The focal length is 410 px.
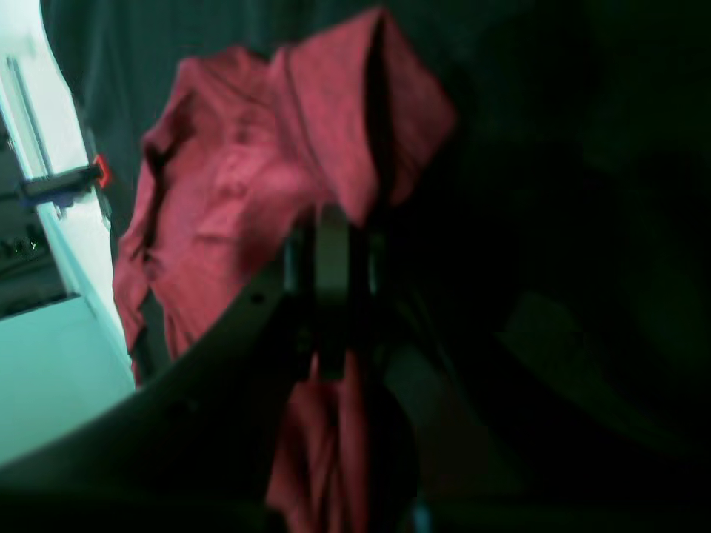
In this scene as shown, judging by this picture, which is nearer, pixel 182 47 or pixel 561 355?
pixel 561 355

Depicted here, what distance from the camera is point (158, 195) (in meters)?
0.34

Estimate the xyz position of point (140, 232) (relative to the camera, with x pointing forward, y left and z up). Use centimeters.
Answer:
(41.0, 22.0, 3.4)

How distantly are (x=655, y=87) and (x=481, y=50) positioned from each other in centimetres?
4.5

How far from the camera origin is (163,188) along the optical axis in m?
0.33

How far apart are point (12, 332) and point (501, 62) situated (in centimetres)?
126.0

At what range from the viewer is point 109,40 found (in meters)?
0.34

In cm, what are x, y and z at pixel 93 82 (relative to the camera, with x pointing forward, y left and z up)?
(40.7, 26.8, 18.8)

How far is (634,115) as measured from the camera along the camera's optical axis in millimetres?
94

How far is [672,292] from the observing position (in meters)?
0.10

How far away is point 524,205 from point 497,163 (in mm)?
15

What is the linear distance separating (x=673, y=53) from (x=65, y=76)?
0.58 metres

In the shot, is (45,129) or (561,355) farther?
(45,129)

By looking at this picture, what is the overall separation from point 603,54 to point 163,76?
0.914 feet

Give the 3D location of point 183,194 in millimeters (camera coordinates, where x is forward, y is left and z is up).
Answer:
(305, 131, 55)

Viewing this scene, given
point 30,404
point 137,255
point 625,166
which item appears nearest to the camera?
point 625,166

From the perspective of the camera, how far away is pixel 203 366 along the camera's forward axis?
64 millimetres

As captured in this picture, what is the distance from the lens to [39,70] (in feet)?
1.75

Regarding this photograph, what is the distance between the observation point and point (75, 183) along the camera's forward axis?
51.1 cm

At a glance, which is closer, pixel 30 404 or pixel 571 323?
pixel 571 323

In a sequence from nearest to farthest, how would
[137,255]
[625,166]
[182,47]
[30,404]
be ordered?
1. [625,166]
2. [182,47]
3. [137,255]
4. [30,404]

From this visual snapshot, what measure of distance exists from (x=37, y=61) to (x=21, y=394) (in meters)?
0.73

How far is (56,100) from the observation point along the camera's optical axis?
0.54 metres
